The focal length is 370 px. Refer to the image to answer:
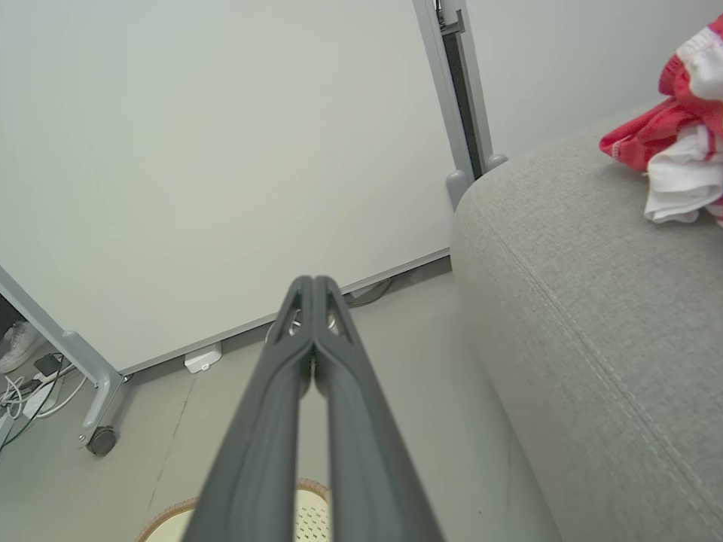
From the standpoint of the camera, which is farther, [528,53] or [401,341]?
[401,341]

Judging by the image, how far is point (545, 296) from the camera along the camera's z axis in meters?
0.300

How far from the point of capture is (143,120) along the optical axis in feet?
1.990

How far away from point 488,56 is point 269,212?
1.573 ft

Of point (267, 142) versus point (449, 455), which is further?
point (267, 142)

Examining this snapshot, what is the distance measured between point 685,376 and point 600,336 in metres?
0.049

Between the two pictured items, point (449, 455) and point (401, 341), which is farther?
point (401, 341)

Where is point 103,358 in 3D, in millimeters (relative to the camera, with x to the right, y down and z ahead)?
(-669, 229, 878)

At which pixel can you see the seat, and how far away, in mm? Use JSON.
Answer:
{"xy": [628, 323], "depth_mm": 243}

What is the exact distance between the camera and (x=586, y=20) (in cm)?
63.6

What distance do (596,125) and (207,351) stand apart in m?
0.904

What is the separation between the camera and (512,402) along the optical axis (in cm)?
37.9

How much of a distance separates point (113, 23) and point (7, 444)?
3.990 ft

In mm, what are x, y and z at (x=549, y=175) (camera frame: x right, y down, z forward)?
(188, -97, 394)

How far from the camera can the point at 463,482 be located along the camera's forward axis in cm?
53.3

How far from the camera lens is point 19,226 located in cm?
66.8

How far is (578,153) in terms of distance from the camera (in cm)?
40.6

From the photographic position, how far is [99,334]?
83.5cm
